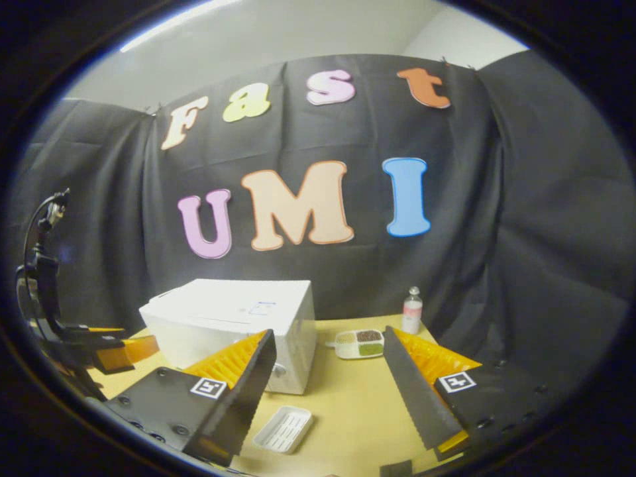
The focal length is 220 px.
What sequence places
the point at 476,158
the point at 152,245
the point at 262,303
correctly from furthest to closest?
the point at 152,245 → the point at 476,158 → the point at 262,303

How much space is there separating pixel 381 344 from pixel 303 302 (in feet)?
0.971

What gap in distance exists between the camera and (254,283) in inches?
23.46

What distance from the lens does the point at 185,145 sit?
719 mm

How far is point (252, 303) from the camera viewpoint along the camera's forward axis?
453 millimetres

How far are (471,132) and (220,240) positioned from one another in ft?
3.628

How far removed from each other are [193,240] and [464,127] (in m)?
1.222

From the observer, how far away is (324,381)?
418mm

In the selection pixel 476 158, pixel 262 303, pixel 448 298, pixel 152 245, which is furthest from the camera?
pixel 152 245

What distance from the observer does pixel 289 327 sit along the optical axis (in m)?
0.353

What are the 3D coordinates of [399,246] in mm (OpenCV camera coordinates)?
(280, 29, 692)

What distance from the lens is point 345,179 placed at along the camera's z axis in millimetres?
673

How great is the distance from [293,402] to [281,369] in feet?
0.463

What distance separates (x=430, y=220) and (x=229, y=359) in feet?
2.418

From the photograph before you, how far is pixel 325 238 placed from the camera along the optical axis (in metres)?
0.709

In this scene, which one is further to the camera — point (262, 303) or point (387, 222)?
point (387, 222)

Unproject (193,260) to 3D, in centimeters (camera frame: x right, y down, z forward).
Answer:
(-53.7, 10.0, 79.0)

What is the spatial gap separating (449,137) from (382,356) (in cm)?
88.8

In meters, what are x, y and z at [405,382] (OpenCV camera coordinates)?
(0.047, 0.089, 0.083)

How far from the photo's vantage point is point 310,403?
342 mm

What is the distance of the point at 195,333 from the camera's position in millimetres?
355

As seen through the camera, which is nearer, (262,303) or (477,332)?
(262,303)

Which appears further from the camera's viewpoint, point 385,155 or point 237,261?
point 237,261
